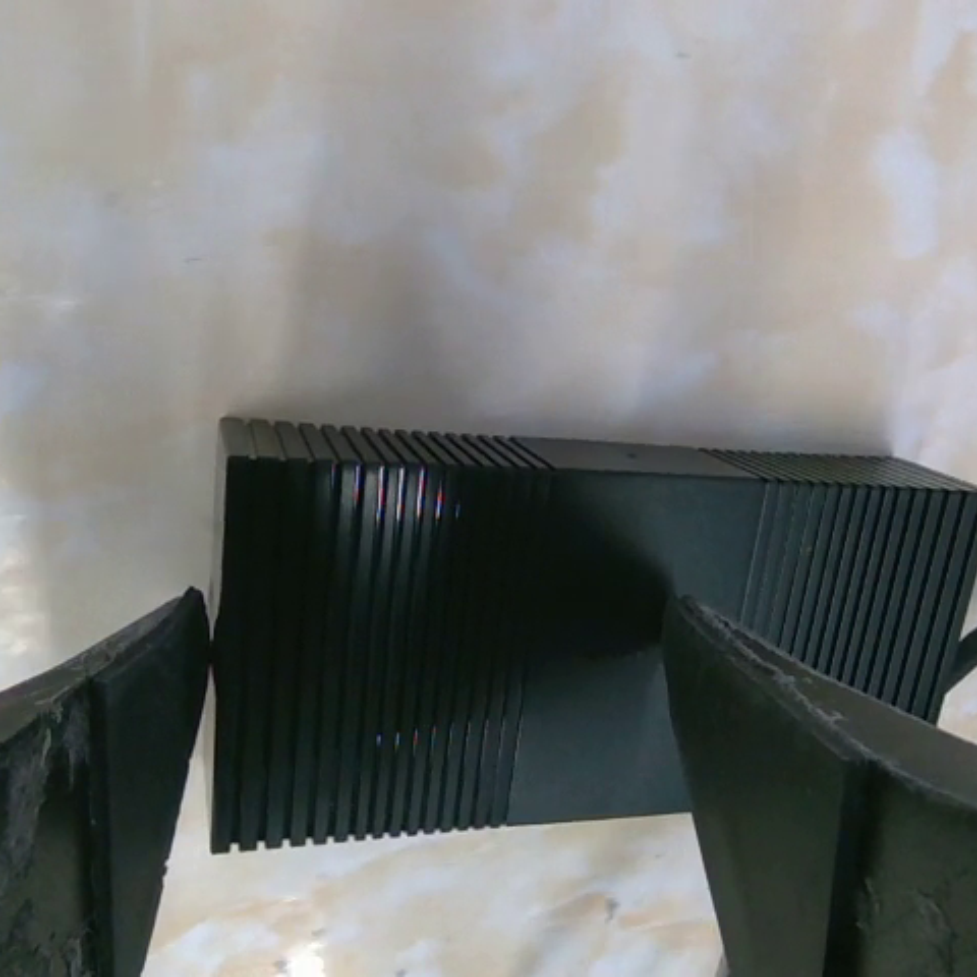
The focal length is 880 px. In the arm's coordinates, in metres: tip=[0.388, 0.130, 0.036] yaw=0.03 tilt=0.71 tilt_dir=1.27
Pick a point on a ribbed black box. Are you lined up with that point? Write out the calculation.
Ribbed black box: at (572, 550)
Going straight down, the gripper lands at: (435, 615)
Gap right in the picture ≈ 0.021 m
Gap up in the picture ≈ 0.012 m
Picture right, in the arm's axes = (cos(yaw), sin(yaw)) = (cos(0.03), sin(0.03)) = (1.000, 0.030)
Picture up, in the arm's axes = (-sin(yaw), cos(yaw)) = (-0.030, 1.000)
Move = gap right * picture right + gap up * picture up = 0.021 * (1.000, 0.030) + 0.012 * (-0.030, 1.000) = (0.021, 0.013) m
New position = tip + move = (0.388, 0.130) + (0.021, 0.013) = (0.409, 0.143) m
Length of the move = sqrt(0.021^2 + 0.013^2) = 0.025 m
Lined up (within 0.02 m)? 0.025 >= 0.02, so no
